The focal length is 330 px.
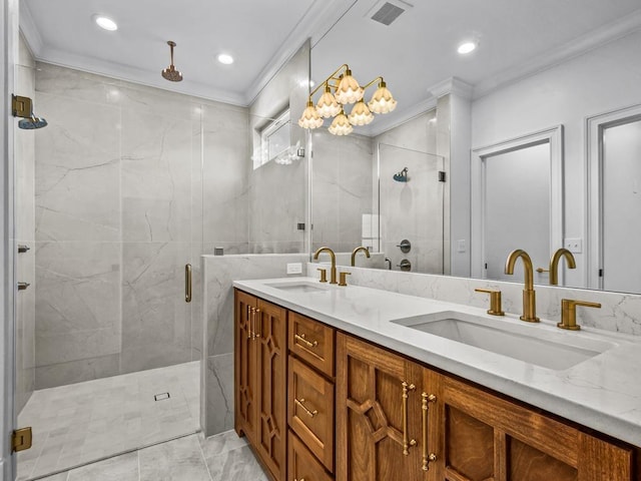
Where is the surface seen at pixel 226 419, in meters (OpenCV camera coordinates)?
(-0.56, 1.08, 1.96)

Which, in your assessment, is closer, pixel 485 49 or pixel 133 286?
pixel 485 49

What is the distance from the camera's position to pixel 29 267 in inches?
70.6

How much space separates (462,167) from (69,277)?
2342 mm

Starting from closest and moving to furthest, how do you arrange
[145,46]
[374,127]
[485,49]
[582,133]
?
[582,133] → [485,49] → [374,127] → [145,46]

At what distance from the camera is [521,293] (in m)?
1.10

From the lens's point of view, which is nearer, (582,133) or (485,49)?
(582,133)

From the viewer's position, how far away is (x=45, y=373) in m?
1.96

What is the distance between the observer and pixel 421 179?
1.52 m

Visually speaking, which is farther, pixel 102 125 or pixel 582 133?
pixel 102 125

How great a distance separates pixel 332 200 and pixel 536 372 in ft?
5.60

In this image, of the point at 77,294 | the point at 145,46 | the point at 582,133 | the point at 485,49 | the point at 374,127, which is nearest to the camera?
the point at 582,133

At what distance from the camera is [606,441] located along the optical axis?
443mm

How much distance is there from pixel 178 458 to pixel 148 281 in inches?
44.6

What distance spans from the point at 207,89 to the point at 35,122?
1630mm

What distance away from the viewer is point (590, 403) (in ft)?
1.52

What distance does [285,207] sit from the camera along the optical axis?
2469mm

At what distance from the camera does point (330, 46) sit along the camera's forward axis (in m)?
2.12

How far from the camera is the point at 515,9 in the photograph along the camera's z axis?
112cm

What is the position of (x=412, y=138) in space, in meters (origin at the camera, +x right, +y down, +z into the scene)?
(0.43, -0.48, 1.55)

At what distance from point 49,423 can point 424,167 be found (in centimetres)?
252

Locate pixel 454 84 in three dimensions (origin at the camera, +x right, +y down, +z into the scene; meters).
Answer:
(0.54, -0.63, 1.31)

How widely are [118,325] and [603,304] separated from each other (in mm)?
2535
